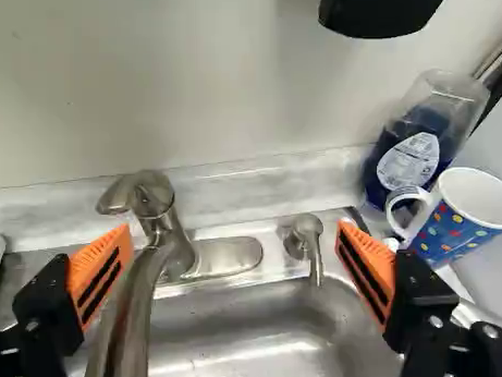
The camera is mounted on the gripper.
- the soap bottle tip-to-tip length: 211 millimetres
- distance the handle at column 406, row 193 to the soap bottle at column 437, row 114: 98 millimetres
